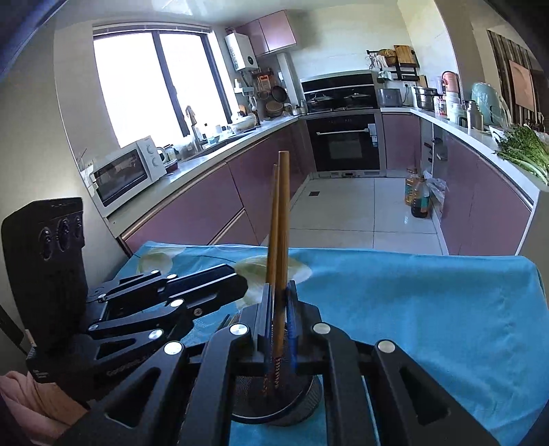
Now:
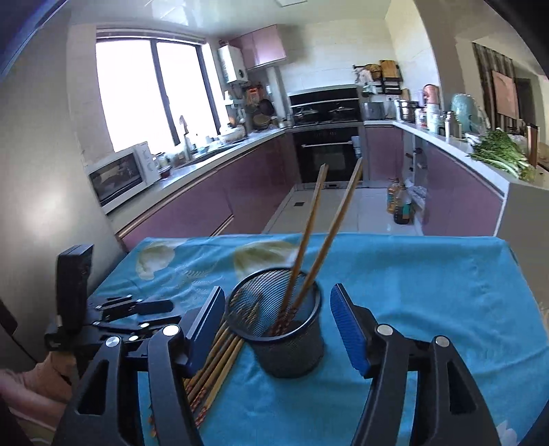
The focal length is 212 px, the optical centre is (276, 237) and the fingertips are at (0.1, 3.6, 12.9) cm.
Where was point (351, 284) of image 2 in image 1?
[364, 316]
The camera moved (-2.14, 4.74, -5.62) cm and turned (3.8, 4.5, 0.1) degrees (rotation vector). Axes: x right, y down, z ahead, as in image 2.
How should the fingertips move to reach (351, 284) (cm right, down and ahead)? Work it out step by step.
Match in image 1: (364, 316)
Lens distortion: too large to triangulate
Estimated depth ≈ 29.1 cm
Right of the camera ≈ 11.1 cm
Down from the camera ≈ 6.8 cm
Offset = (right, down, depth) - fingertips = (11.1, 6.8, 29.1) - (0.1, 3.6, 12.9) = (11.0, 3.2, 16.2) cm
Between the fingers? no
